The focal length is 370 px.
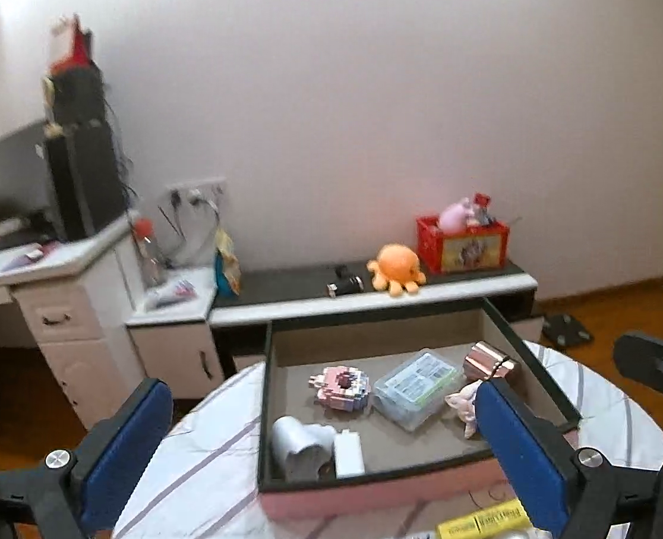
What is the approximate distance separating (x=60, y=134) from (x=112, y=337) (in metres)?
0.663

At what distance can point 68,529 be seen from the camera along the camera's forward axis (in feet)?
0.131

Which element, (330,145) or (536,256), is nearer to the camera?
(330,145)

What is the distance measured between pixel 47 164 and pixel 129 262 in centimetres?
46.2

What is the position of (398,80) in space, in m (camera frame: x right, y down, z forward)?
(0.255, -0.709, 1.233)

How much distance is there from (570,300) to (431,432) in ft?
6.159

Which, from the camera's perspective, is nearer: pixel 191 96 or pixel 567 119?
pixel 191 96

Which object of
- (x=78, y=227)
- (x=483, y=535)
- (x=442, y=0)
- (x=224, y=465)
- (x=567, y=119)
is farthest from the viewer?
(x=567, y=119)

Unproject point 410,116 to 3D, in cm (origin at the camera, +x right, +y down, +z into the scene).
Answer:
(30.3, -58.2, 129.3)

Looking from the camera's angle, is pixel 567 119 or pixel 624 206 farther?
pixel 624 206

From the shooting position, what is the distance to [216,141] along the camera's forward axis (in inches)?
49.05

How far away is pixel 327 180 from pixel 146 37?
3.013 feet

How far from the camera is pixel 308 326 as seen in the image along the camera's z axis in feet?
1.446

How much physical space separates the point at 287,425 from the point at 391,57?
1.319m

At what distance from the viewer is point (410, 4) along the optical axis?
43.81 inches

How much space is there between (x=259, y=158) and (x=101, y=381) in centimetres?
96.3

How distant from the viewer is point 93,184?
0.998m

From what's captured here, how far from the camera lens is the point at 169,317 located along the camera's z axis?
3.604 feet

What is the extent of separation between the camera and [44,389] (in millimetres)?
1335

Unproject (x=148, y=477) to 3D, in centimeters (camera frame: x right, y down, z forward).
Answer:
(-17.7, 20.2, 28.2)

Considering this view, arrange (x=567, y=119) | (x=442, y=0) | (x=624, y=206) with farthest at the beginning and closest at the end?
(x=624, y=206) > (x=567, y=119) > (x=442, y=0)

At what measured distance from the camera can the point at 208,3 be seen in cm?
103.0

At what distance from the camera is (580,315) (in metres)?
1.637
